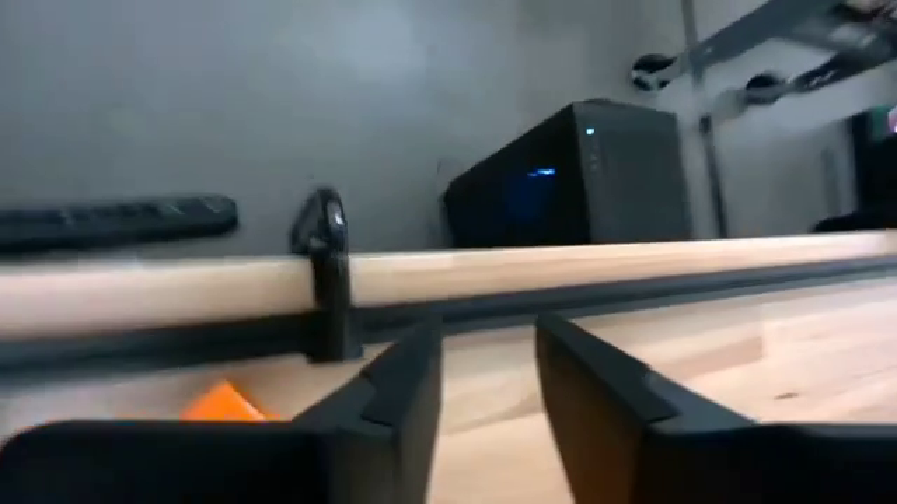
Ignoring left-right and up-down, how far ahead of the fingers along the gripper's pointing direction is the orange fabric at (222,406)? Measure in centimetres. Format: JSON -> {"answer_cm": 5.2}
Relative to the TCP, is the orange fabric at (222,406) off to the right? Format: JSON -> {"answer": false}
